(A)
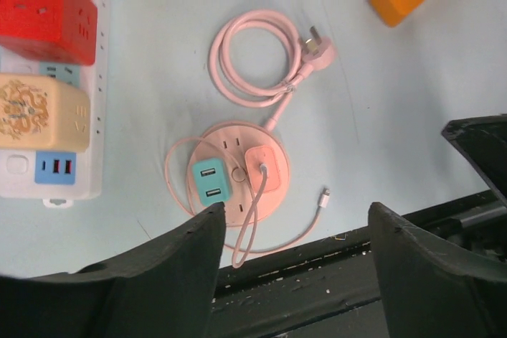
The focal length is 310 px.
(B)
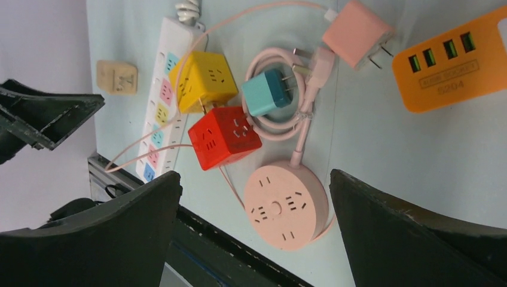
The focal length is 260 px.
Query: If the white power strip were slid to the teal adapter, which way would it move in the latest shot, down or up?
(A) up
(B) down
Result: B
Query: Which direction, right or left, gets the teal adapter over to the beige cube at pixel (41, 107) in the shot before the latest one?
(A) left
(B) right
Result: A
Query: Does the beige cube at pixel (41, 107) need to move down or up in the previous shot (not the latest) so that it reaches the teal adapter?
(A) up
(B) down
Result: B
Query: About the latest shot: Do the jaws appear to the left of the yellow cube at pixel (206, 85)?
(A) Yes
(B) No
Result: B
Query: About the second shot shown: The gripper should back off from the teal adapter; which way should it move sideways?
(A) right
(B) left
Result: B
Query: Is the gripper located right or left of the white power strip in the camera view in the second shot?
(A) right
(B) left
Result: A
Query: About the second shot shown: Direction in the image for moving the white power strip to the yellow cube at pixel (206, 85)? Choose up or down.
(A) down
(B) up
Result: A
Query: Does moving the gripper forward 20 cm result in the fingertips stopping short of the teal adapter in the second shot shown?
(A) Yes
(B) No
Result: B
